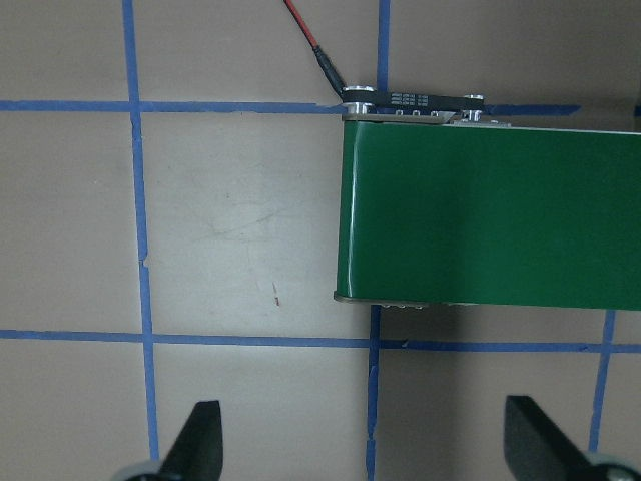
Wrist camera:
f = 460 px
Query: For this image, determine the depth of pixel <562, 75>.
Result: About 43.3 centimetres.
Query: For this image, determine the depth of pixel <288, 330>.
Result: About 48.7 centimetres.
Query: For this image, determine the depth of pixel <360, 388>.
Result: About 49.7 centimetres.
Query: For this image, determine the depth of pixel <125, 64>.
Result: About 44.2 centimetres.
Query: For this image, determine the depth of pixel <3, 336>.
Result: About 49.9 centimetres.
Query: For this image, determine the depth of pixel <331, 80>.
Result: About 43.5 centimetres.
